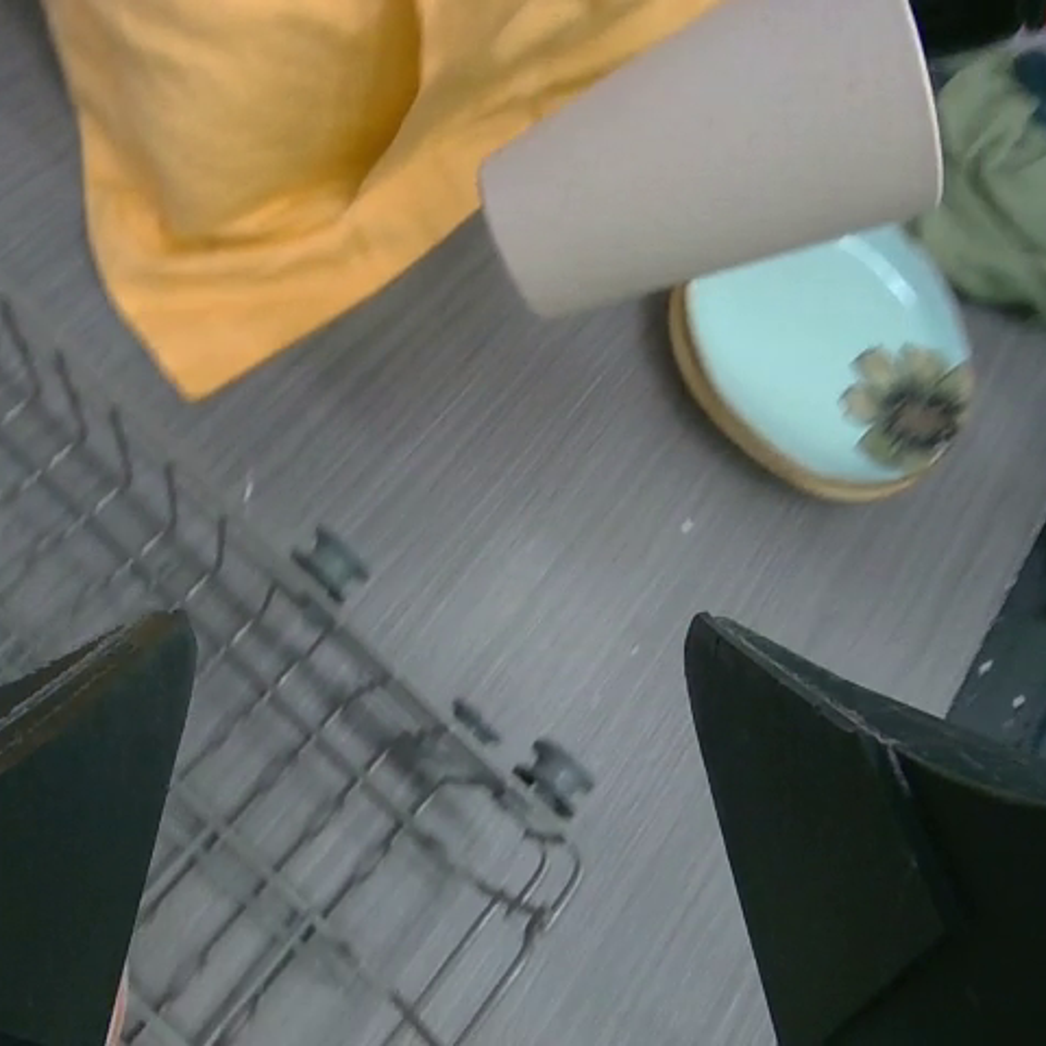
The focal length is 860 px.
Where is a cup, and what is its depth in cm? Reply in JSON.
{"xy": [718, 153], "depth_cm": 24.7}
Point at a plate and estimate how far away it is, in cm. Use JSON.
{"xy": [826, 371], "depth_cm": 51.8}
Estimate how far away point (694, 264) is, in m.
0.277
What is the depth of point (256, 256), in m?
0.434
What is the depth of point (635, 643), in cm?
45.2
